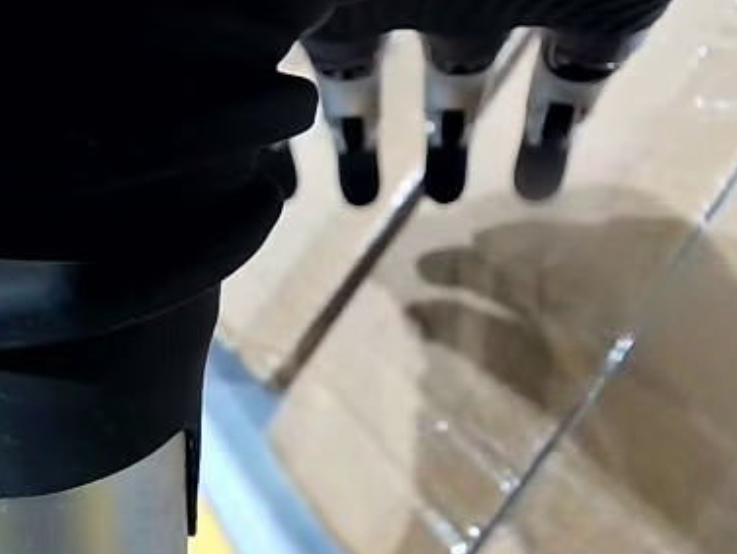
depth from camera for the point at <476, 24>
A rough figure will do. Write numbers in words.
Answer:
ninety-six millimetres
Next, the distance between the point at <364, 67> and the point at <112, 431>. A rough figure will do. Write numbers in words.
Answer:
eighty-seven millimetres
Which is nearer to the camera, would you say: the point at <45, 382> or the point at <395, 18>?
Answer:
the point at <45, 382>
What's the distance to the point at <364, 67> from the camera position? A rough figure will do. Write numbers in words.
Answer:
one hundred twenty-five millimetres
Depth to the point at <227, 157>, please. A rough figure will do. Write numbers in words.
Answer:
sixty-four millimetres
